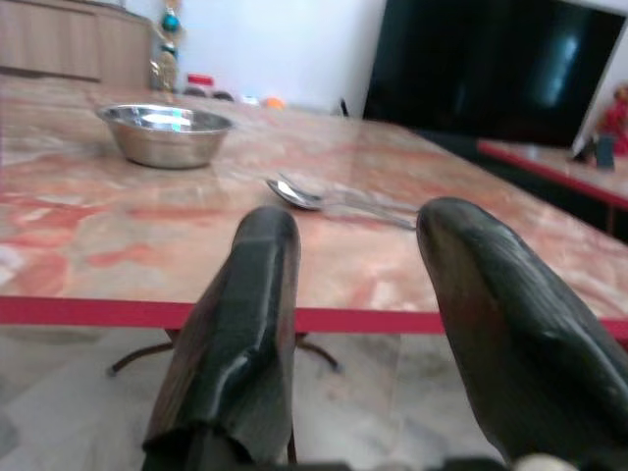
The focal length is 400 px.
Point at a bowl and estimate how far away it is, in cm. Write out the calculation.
Location: (158, 136)
Edges: (111, 131), (221, 144)
Size in pixels = √((221 − 111)² + (144 − 131)²) = 111 px
Real size ≈ 11.2 cm
Depth = focal length × real size ÷ size in pixels = 400 × 11.2 ÷ 111 = 40.4 cm
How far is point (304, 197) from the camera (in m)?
0.37
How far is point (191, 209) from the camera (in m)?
0.34
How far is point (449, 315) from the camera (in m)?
0.09
